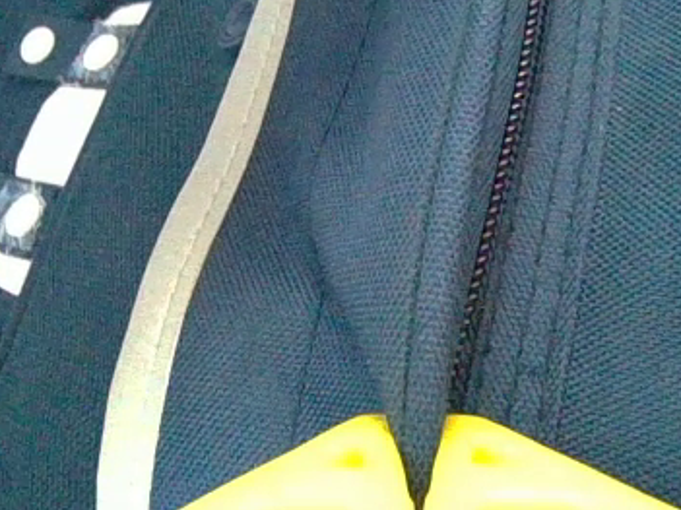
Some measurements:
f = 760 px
Q1. Which is closer: pixel <272, 109>, pixel <427, 326>?
A1. pixel <427, 326>

Q2. distance from camera to the floppy backpack at <643, 196>? In centimetres, please. Digits only.
A2. 10.1

Q3. In this picture, how far from the camera is pixel <385, 287>? In centimetres, please. Digits only.
A3. 9.7

Q4. In this image, is pixel <321, 410> over 20 cm away from the camera?
A4. no

Q5. Guess how far pixel <464, 408> is from the lens. In centimetres, please. Digits only.
A5. 9.6

Q6. How far from the camera would you say pixel <321, 390> is? In centimetres, please. Digits only.
A6. 11.5

Q7. What's the distance from my viewpoint to pixel <328, 367>? In centimetres, please. Digits only.
A7. 11.5

